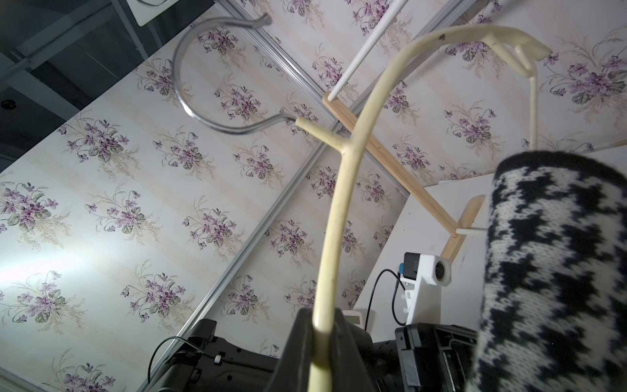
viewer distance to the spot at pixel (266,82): 76.3 cm.
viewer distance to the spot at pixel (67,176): 54.7 cm.
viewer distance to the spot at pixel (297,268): 73.1 cm.
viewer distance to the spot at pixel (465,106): 56.0 cm.
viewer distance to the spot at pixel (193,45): 69.4 cm.
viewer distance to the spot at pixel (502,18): 40.7 cm.
